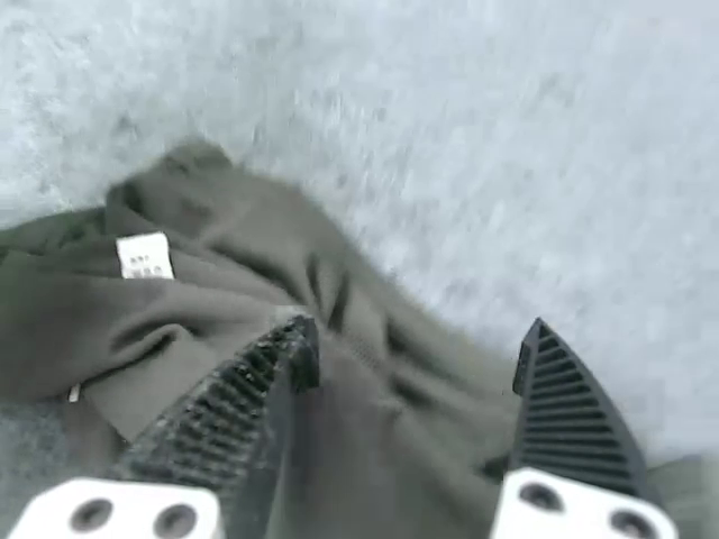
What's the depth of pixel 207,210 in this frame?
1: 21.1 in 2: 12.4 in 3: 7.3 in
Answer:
3
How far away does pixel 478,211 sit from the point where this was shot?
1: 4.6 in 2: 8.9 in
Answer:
2
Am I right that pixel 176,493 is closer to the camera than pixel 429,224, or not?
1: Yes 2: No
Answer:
1
